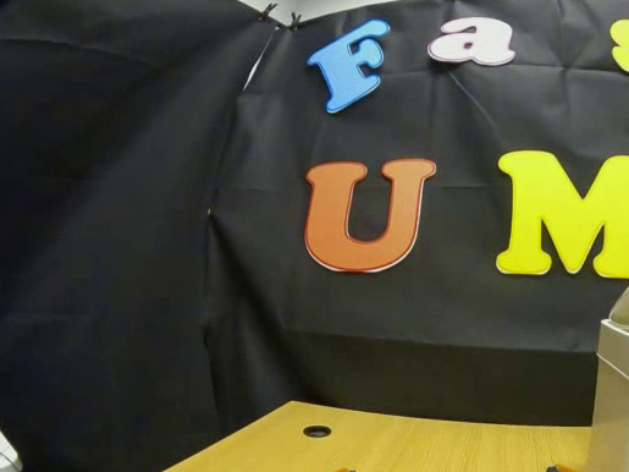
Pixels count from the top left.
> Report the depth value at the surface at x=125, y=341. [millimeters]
Around 727 millimeters.
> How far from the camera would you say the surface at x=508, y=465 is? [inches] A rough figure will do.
Around 16 inches.
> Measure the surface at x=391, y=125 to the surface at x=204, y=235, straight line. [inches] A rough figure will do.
Around 20 inches.
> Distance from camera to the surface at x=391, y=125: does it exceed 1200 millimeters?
No.
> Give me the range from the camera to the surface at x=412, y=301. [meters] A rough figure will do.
Around 0.70 meters.
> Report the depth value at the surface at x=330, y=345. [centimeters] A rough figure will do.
Around 75 centimeters.
